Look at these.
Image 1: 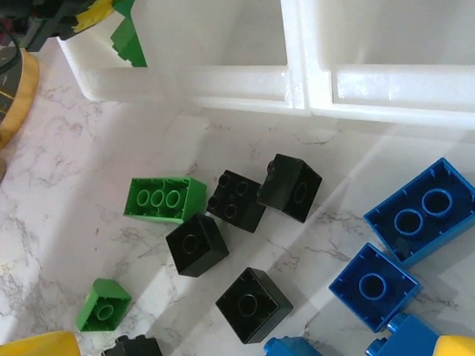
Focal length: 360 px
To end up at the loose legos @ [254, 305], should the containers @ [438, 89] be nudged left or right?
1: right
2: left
2: left
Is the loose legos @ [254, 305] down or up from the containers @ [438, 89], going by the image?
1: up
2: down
2: down
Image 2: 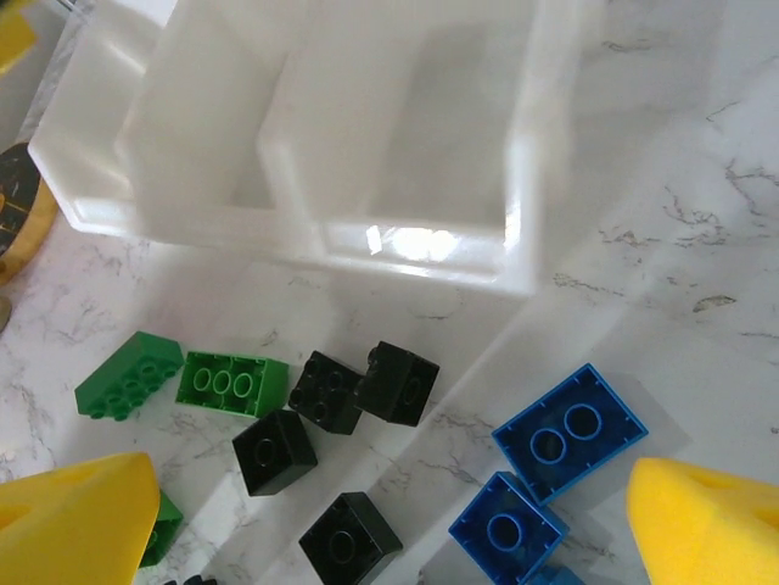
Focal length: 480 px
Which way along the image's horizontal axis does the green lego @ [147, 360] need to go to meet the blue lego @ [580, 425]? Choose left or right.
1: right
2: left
1: right
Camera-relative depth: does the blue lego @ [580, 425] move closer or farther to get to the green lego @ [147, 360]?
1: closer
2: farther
2: farther
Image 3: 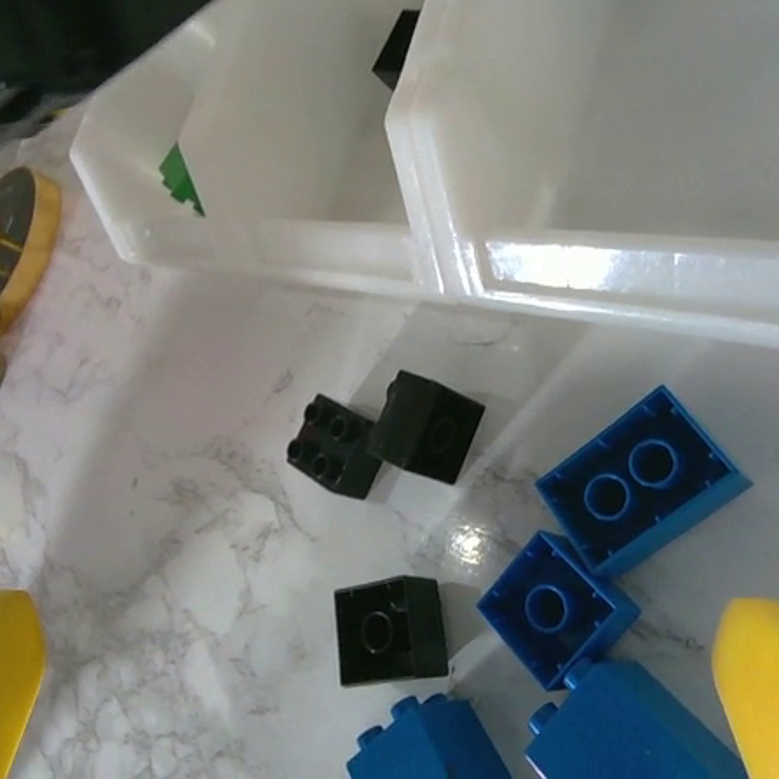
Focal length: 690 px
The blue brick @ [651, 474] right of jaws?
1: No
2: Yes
2: Yes
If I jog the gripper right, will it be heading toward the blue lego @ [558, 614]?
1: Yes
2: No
1: Yes
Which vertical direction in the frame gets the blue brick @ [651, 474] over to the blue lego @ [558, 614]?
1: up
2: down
2: down
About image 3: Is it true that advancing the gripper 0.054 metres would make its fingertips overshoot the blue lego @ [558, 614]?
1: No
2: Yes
1: No
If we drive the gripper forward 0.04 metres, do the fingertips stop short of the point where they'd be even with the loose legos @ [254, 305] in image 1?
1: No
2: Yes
2: Yes
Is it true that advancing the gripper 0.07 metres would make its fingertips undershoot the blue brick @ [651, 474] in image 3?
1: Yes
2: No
1: Yes
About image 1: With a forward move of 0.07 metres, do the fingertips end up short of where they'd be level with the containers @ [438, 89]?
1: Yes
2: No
1: Yes
